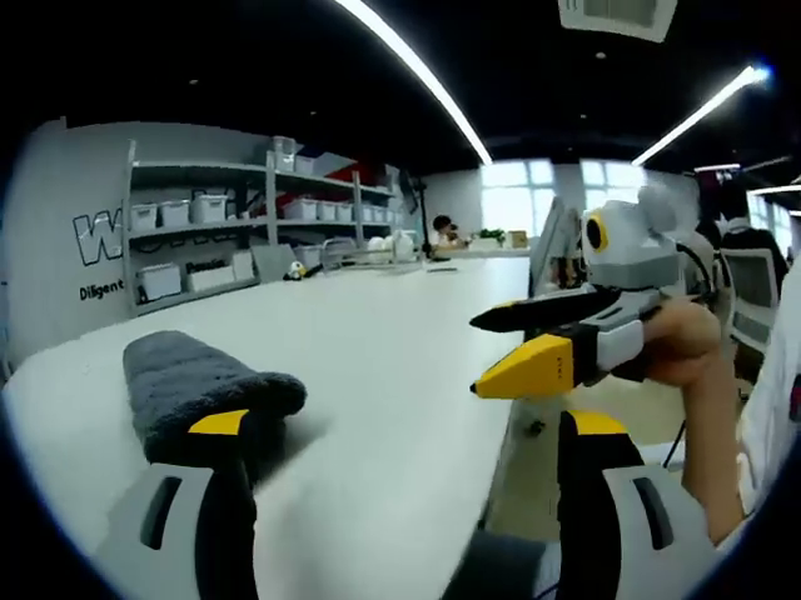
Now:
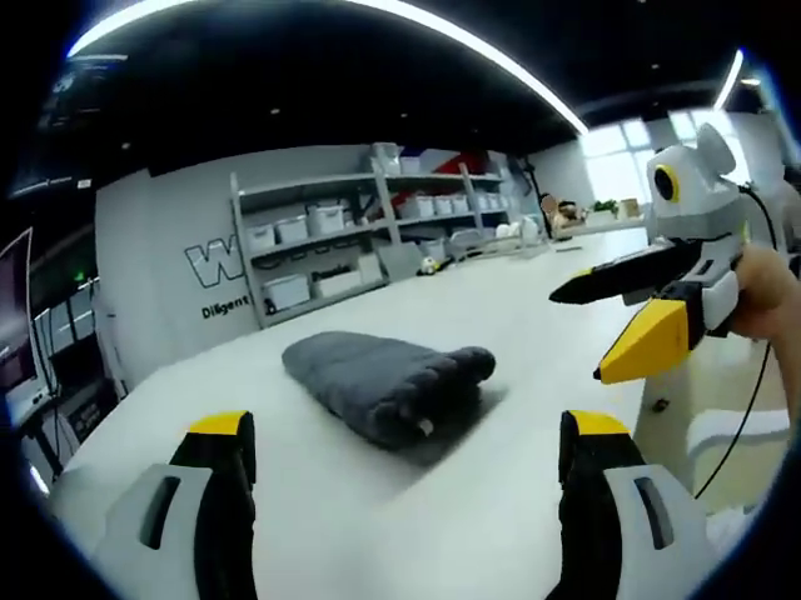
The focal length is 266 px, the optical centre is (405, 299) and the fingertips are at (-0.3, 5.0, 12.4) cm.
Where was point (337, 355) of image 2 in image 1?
[151, 362]
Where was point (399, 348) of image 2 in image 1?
[212, 362]
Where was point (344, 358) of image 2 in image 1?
[157, 366]
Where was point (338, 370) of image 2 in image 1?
[143, 380]
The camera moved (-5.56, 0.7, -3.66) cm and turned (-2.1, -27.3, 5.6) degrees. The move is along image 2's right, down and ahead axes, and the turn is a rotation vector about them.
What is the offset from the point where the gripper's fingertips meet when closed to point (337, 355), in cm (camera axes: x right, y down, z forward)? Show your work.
Same point in image 1: (151, 362)
Lens distortion: too large to triangulate
Estimated depth ≈ 29.4 cm
Right of the camera ≈ -7.9 cm
Down from the camera ≈ 6.5 cm
Offset = (right, down, depth) − fingertips = (-7.9, 6.5, 29.4) − (-0.3, 5.0, 12.4) = (-7.6, 1.5, 17.0) cm
Between the fingers? no
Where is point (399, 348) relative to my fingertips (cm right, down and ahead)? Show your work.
Same point in image 1: (212, 362)
Lens distortion: too large to triangulate
Estimated depth ≈ 28.2 cm
Right of the camera = (x − centre x) × depth ÷ focal length = (399 − 405) × 28.2 ÷ 266 = -0.6 cm
Down from the camera = (y − centre y) × depth ÷ focal length = (348 − 299) × 28.2 ÷ 266 = 5.2 cm
Offset = (right, down, depth) − fingertips = (-0.6, 5.2, 28.2) − (-0.3, 5.0, 12.4) = (-0.3, 0.2, 15.8) cm
Between the fingers? no
